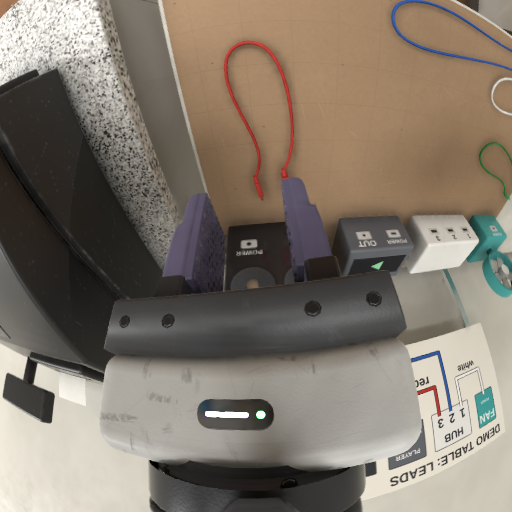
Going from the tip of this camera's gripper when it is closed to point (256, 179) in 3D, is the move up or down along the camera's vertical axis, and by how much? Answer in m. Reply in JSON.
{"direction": "up", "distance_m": 0.078}

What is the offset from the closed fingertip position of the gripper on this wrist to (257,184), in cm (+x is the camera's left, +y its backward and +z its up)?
(-0.5, -18.2, 7.2)

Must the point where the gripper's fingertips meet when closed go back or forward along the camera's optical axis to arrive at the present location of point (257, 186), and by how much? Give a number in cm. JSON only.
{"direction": "forward", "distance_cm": 18.4}

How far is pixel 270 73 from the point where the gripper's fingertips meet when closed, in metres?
0.188

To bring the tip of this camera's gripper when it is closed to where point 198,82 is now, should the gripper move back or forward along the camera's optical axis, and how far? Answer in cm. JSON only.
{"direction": "forward", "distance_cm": 7.8}

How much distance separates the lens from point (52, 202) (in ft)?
0.504

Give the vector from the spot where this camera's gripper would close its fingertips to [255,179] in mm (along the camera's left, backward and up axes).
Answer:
(-2, -179, 78)

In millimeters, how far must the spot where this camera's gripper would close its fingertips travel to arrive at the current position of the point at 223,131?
185

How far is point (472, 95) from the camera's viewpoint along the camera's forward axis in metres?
0.178

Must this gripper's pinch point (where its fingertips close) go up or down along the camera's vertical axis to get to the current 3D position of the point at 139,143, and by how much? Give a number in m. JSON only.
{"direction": "up", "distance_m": 0.097}

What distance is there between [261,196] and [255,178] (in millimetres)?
30

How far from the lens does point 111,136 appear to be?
0.663 feet

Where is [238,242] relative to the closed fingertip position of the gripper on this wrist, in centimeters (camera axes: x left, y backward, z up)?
(2.4, -23.3, -0.4)

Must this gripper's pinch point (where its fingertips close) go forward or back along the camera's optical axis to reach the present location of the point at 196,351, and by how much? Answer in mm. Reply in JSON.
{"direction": "back", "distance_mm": 68}

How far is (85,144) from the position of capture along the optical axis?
0.192 m

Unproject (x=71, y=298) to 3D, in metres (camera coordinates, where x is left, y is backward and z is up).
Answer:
(0.184, -0.186, -0.042)

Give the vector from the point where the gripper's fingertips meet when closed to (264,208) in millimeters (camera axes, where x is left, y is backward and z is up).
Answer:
(-16, -233, 49)

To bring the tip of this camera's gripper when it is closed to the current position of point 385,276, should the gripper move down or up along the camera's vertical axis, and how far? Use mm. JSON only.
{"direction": "down", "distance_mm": 30}
